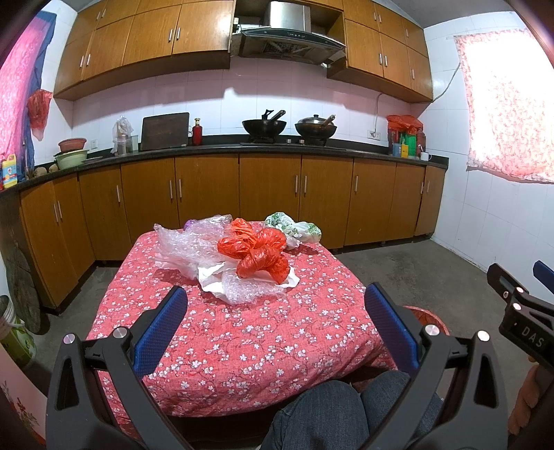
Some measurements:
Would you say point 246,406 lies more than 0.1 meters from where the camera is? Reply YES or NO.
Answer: YES
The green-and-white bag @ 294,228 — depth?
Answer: Approx. 0.5 meters
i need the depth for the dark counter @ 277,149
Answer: Approx. 1.2 meters
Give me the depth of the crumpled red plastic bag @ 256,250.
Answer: Approx. 0.4 meters
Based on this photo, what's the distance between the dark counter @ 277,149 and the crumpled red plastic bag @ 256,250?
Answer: Approx. 1.0 meters
